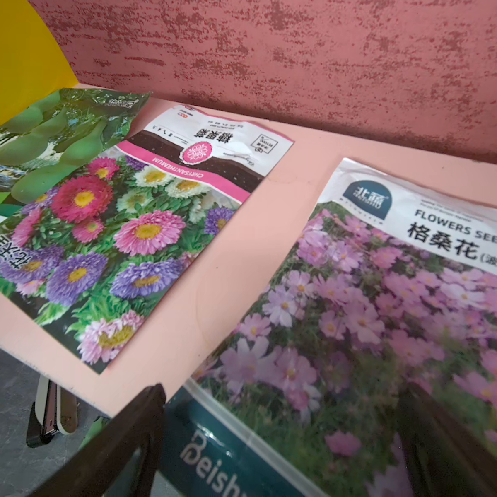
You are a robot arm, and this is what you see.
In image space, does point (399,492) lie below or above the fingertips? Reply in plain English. In the picture, point (399,492) is below the fingertips.
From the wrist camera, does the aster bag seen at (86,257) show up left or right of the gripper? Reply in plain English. Hmm, left.
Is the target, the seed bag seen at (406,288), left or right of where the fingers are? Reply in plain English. It's right for the seed bag seen at (406,288).
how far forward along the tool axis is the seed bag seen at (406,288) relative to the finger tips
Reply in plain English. 4.3 cm.
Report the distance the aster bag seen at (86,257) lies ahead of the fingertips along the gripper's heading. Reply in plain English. 6.5 cm.
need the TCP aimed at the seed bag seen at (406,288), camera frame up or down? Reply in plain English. Shift up, then it points at the seed bag seen at (406,288).
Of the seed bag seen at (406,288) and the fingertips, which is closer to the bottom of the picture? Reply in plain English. The fingertips are nearer the bottom of the picture than the seed bag seen at (406,288).
